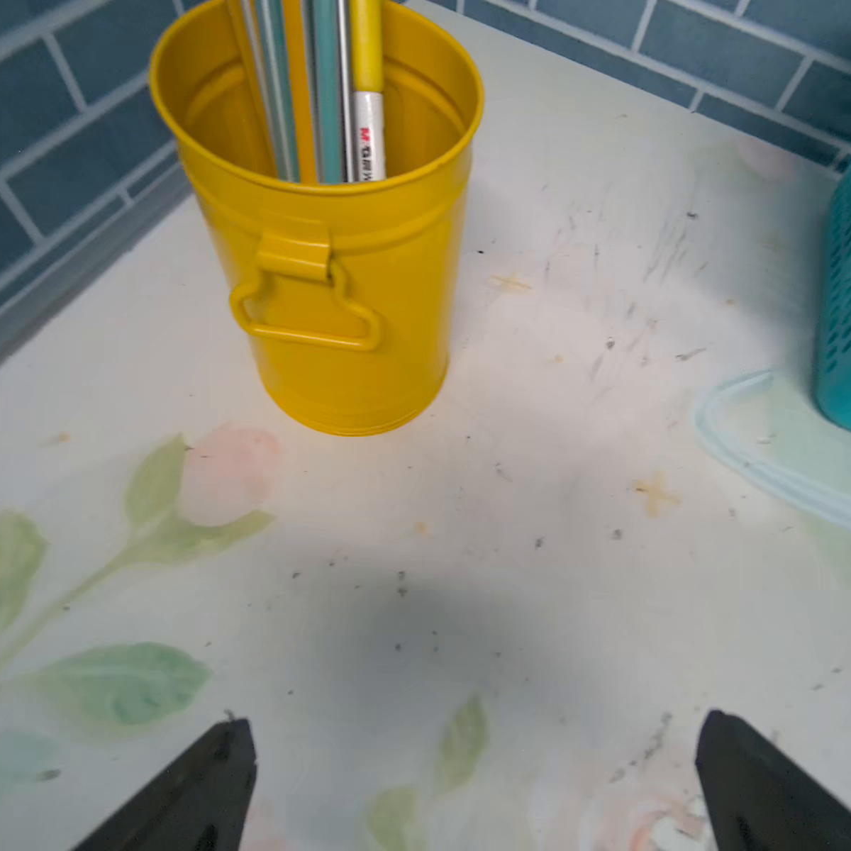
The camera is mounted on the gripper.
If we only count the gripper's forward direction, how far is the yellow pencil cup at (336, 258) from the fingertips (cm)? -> Something like 8 centimetres.
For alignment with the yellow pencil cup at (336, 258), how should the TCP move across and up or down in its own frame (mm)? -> Shift 39 millimetres to the left and 73 millimetres up.
